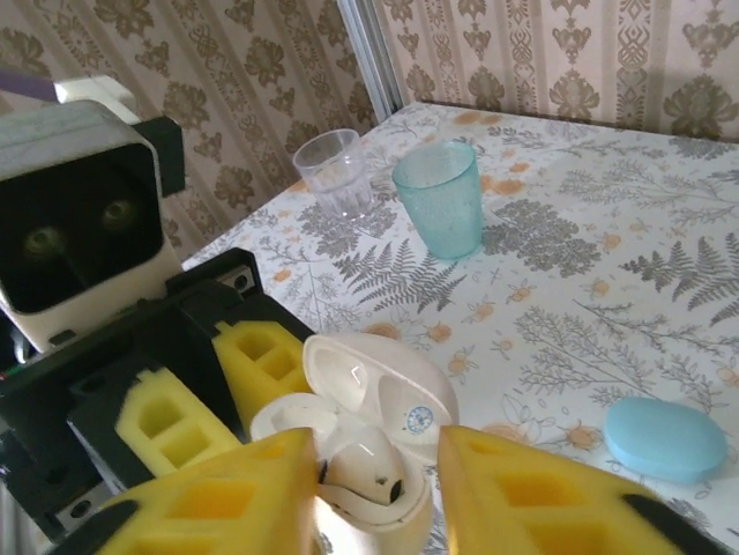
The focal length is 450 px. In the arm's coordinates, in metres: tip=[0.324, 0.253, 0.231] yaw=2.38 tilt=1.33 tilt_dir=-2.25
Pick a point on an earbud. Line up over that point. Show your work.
Earbud: at (365, 467)
Going straight down, the gripper lands at: (383, 457)
Error right in the image ≈ -0.004 m
Error up in the image ≈ -0.002 m
Image right, in the arm's axes = (cos(yaw), sin(yaw)) = (cos(2.38), sin(2.38)) = (-0.724, 0.690)
Image up, in the arm's axes = (-sin(yaw), cos(yaw)) = (-0.690, -0.724)
Move = error right × image right + error up × image up = -0.004 × (-0.724, 0.690) + (-0.002) × (-0.690, -0.724) = (0.004, -0.001) m
Target = tip + move = (0.324, 0.253) + (0.004, -0.001) = (0.328, 0.252) m
Length of the move = √(0.004² + (-0.001)²) = 0.004 m
Lined up already (within 0.02 m)? 0.004 < 0.02, so yes
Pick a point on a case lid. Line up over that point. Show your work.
Case lid: at (383, 382)
Going straight down, the gripper lands at: (383, 457)
Error right in the image ≈ 0.002 m
Error up in the image ≈ 0.015 m
Image right, in the arm's axes = (cos(yaw), sin(yaw)) = (cos(2.38), sin(2.38)) = (-0.724, 0.690)
Image up, in the arm's axes = (-sin(yaw), cos(yaw)) = (-0.690, -0.724)
Move = error right × image right + error up × image up = 0.002 × (-0.724, 0.690) + 0.015 × (-0.690, -0.724) = (-0.012, -0.009) m
Target = tip + move = (0.324, 0.253) + (-0.012, -0.009) = (0.312, 0.244) m
Length of the move = √((-0.012)² + (-0.009)²) = 0.015 m
Lined up already (within 0.02 m)? 0.015 < 0.02, so yes
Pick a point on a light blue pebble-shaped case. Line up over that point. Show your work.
Light blue pebble-shaped case: at (663, 439)
Going straight down, the gripper lands at: (383, 457)
Error right in the image ≈ 0.109 m
Error up in the image ≈ 0.084 m
Image right, in the arm's axes = (cos(yaw), sin(yaw)) = (cos(2.38), sin(2.38)) = (-0.724, 0.690)
Image up, in the arm's axes = (-sin(yaw), cos(yaw)) = (-0.690, -0.724)
Move = error right × image right + error up × image up = 0.109 × (-0.724, 0.690) + 0.084 × (-0.690, -0.724) = (-0.137, 0.014) m
Target = tip + move = (0.324, 0.253) + (-0.137, 0.014) = (0.187, 0.267) m
Length of the move = √((-0.137)² + 0.014²) = 0.138 m
Lined up already (within 0.02 m)? 0.138 ≥ 0.02, so no
